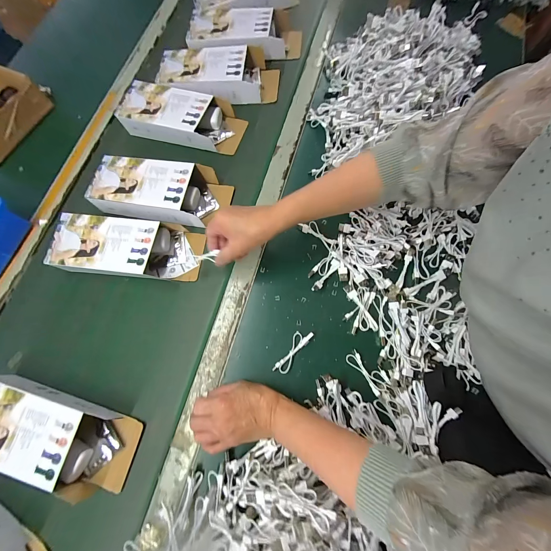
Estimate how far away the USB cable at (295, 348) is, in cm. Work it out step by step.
Edge pixels: (311, 332), (280, 373)
Actual span ≈ 7.8 cm
Span in the image = √((311 - 280)² + (373 - 332)²) = 51 px
Focal length ≈ 250 px
Depth = focal length · actual span / span in the image = 250 · 7.8 / 51 = 38.2 cm
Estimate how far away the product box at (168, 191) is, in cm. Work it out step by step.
Edge pixels: (92, 179), (231, 201)
Actual span ≈ 26.6 cm
Span in the image = √((231 - 92)² + (201 - 179)²) = 141 px
Depth = focal length · actual span / span in the image = 250 · 26.6 / 141 = 47.2 cm
